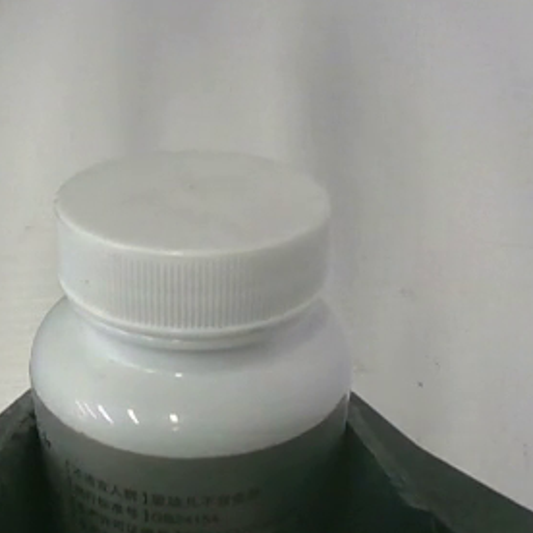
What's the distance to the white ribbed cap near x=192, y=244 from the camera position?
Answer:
9.3 cm
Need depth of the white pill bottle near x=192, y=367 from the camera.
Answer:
9.8 cm
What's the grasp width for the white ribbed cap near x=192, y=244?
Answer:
3.6 cm
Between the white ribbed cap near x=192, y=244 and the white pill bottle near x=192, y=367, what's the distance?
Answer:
1.6 cm
